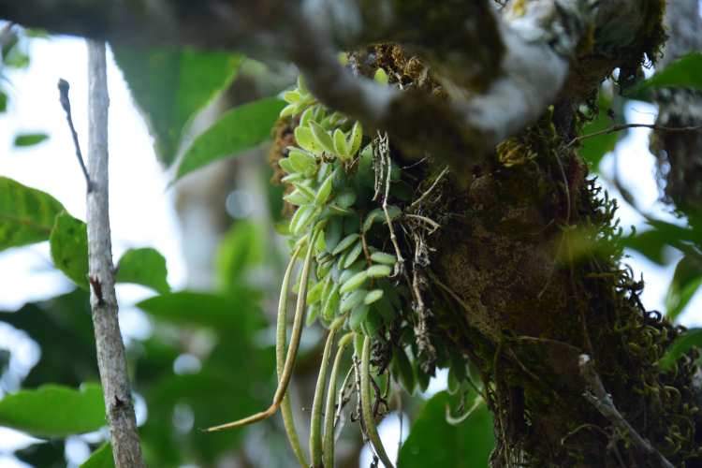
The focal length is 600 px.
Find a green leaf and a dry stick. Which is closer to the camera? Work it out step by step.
Green leaf: pixel (174, 87), depth ~ 35.4 cm
Dry stick: pixel (67, 109), depth ~ 27.1 cm
Compare the depths: 27.1 < 35.4
Closer to the camera: dry stick
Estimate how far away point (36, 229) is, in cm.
34.2
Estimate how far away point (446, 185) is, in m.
0.255
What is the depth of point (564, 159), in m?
0.256
